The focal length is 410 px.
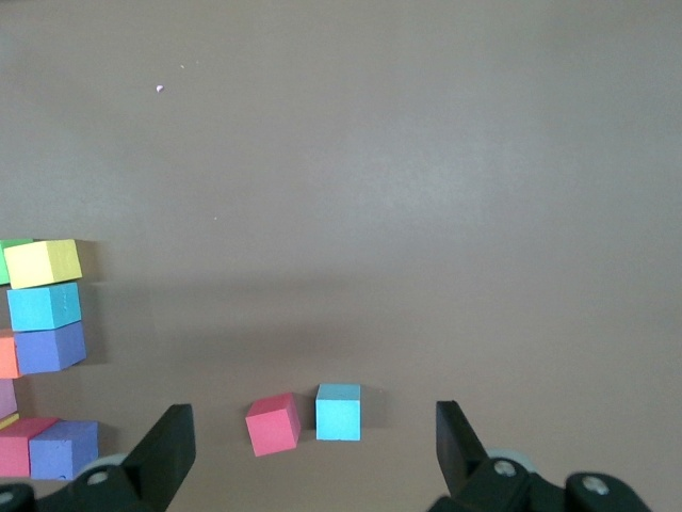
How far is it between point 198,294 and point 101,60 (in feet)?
1.205

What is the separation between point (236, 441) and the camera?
63.8 cm

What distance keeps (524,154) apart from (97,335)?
2.271 feet

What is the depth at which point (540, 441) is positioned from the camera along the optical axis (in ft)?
2.040

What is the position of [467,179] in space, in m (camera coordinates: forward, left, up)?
(0.590, -0.177, 0.112)

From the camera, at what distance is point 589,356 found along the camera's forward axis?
0.607 meters

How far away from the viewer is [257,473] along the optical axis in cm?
64.2

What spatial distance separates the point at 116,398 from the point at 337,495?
0.376m

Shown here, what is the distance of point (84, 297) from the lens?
625 millimetres

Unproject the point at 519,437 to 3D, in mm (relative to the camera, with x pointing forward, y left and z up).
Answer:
(622, -268, -274)

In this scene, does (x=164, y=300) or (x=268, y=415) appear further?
(x=164, y=300)

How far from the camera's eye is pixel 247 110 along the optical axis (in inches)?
23.27

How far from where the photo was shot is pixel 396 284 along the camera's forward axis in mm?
607

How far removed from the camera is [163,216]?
2.000 ft

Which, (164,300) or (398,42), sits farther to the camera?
(164,300)

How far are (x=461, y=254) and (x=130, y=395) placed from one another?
55.0cm
